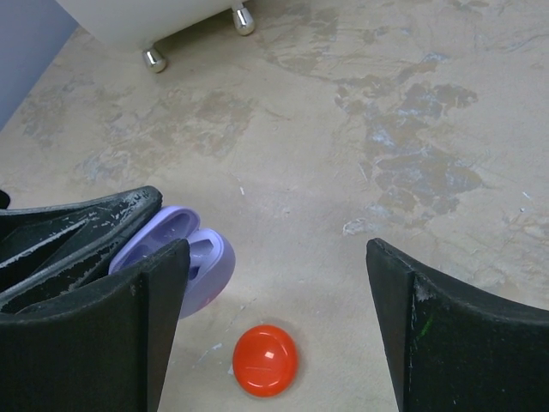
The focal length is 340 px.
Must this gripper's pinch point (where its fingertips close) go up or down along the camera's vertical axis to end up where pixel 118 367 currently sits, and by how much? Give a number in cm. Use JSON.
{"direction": "down", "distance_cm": 2.4}

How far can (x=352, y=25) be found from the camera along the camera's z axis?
1.229ft

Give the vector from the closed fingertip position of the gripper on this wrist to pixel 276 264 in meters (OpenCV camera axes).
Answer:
(-0.002, 0.030, 0.137)

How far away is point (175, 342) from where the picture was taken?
0.936ft

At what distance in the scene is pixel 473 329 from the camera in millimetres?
68

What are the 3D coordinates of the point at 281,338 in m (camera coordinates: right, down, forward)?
(0.001, 0.093, 0.245)

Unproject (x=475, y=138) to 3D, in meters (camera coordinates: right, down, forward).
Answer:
(0.165, -0.061, 0.282)

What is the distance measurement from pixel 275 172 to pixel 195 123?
0.414 feet

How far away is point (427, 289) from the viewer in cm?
8.9

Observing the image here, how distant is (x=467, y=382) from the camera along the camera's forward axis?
0.232ft

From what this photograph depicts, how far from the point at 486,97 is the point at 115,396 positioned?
34.0cm

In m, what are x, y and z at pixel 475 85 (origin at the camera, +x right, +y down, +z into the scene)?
(0.177, -0.113, 0.301)

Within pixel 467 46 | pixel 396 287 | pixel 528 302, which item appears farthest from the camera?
pixel 467 46

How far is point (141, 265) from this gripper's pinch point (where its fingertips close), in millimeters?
60

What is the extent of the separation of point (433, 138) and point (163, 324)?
0.879 feet

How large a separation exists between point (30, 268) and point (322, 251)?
0.198m

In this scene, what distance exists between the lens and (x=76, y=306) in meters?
0.074

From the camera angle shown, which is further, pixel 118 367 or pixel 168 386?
pixel 168 386

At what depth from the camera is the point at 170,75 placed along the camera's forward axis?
0.429 metres

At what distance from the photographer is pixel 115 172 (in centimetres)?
38.7

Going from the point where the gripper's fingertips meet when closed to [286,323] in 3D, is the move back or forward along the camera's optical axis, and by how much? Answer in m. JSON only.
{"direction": "forward", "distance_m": 0.116}

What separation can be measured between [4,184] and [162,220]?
16.84 inches

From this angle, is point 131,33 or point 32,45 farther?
point 32,45

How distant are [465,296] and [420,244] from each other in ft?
0.618

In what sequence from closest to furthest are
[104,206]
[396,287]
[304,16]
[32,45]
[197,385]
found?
[396,287] → [104,206] → [197,385] → [304,16] → [32,45]

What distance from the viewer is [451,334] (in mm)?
76

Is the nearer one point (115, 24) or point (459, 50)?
point (459, 50)
